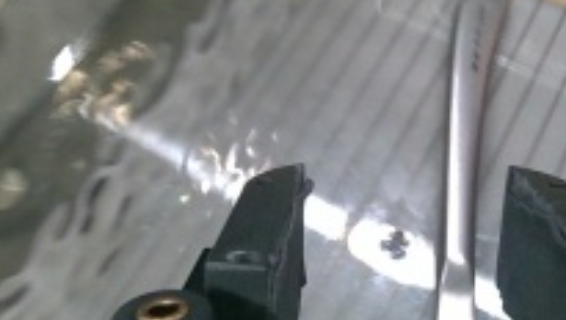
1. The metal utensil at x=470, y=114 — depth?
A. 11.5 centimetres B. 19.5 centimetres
B
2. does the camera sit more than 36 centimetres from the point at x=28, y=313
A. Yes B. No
B
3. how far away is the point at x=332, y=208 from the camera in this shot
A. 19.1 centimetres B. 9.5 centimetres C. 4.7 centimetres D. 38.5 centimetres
A
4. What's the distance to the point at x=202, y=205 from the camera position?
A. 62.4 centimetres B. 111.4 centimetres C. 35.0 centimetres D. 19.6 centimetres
D
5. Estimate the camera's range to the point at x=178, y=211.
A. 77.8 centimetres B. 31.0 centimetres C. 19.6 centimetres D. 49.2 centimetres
C
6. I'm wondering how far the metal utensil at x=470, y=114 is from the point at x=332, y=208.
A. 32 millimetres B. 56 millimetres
B
